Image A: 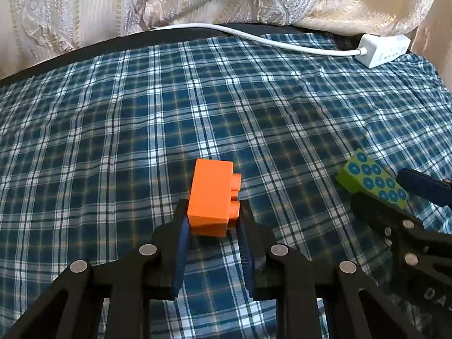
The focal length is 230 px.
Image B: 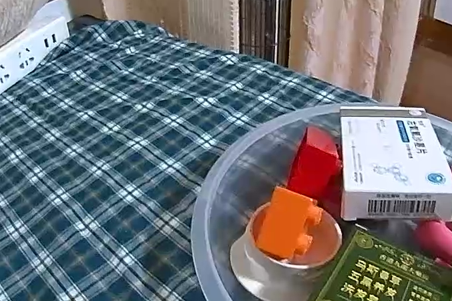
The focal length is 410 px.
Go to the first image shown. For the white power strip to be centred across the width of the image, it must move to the left.
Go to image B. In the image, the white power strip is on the left.
